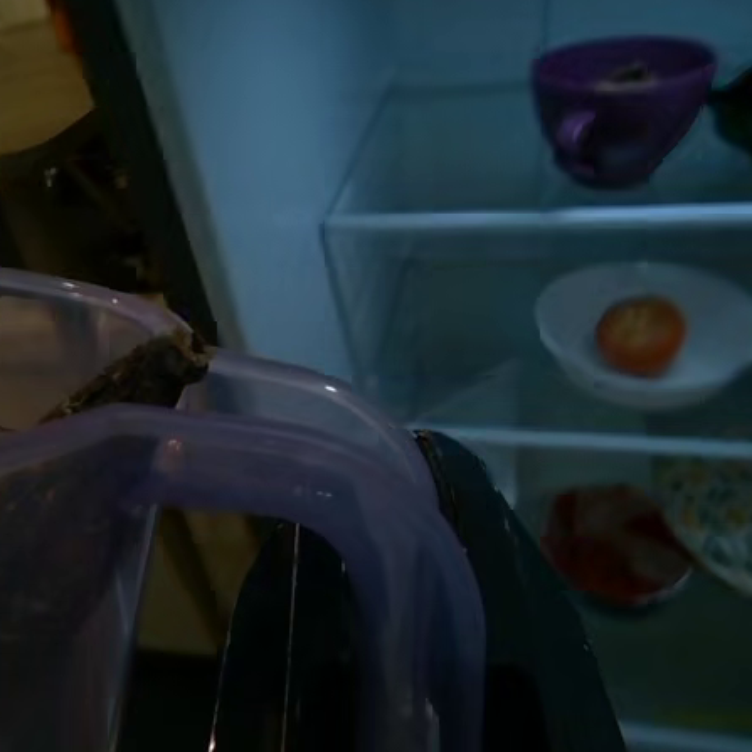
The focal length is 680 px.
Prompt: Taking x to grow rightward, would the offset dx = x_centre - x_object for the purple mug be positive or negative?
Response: Negative.

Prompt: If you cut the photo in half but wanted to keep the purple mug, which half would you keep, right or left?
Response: Right.

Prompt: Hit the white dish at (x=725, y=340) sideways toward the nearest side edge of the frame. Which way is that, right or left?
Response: Right.

